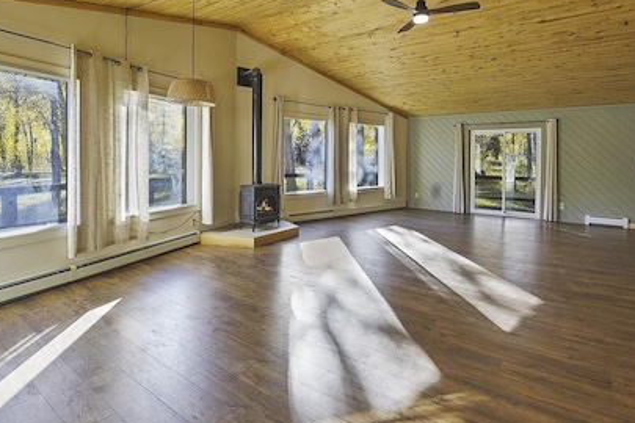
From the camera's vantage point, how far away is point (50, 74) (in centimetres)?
381

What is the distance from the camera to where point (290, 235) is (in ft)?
20.8

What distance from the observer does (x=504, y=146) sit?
329 inches

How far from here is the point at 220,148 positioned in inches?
236

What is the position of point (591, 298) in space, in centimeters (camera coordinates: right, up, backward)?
(250, -76, -360)

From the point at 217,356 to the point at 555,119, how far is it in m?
7.81

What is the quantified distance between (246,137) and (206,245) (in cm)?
184

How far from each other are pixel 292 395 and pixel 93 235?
122 inches

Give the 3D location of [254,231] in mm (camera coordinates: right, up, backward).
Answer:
(-929, -247, -5968)

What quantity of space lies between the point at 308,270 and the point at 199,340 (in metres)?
1.84

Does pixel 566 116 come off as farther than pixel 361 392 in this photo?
Yes

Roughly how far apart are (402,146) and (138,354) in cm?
805

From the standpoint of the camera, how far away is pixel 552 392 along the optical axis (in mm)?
2216

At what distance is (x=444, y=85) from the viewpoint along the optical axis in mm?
7081

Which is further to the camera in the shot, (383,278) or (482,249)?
(482,249)

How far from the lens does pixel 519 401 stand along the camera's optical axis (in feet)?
7.03

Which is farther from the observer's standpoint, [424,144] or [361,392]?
[424,144]

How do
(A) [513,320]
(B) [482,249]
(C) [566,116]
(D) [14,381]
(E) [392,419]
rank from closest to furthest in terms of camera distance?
(E) [392,419] < (D) [14,381] < (A) [513,320] < (B) [482,249] < (C) [566,116]

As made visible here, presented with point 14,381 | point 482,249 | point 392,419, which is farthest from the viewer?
point 482,249

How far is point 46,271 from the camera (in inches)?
158

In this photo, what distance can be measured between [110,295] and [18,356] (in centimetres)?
113

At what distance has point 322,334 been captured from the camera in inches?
117

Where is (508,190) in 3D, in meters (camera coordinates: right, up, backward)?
(4.23, 0.52, -8.46)
